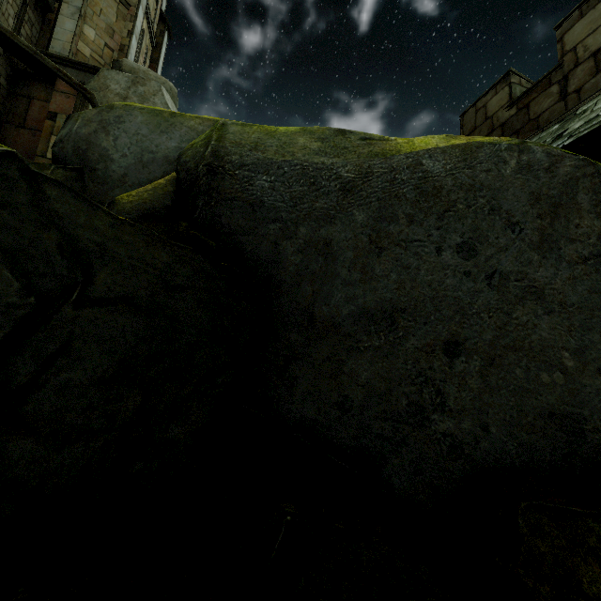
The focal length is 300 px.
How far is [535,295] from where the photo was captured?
2930 millimetres

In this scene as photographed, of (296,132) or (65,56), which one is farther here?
(65,56)

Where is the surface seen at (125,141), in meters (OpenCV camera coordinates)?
(-2.71, -2.46, 4.65)

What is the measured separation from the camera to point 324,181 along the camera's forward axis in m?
3.24

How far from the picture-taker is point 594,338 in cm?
283

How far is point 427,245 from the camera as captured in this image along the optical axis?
311 centimetres

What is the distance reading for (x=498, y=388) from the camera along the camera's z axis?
9.30 ft

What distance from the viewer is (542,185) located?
9.93ft

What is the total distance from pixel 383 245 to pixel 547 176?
1.75 m

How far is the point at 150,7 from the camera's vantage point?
664 inches

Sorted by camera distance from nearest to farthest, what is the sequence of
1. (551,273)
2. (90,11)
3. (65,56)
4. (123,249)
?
(123,249)
(551,273)
(65,56)
(90,11)

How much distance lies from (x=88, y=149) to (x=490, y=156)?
546cm

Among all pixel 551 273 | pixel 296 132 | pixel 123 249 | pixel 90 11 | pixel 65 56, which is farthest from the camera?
pixel 90 11

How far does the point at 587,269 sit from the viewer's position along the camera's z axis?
293cm

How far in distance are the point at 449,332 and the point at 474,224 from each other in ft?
3.73

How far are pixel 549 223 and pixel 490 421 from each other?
2.03 m

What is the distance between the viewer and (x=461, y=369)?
9.50 feet

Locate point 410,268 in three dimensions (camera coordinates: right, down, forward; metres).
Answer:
(1.15, -0.34, 3.12)

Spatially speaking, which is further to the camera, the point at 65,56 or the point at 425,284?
the point at 65,56

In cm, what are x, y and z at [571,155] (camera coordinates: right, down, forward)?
(275, -147, 305)

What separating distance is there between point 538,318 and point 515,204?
1162mm

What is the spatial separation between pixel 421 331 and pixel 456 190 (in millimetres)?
1526

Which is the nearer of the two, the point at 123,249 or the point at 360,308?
the point at 123,249
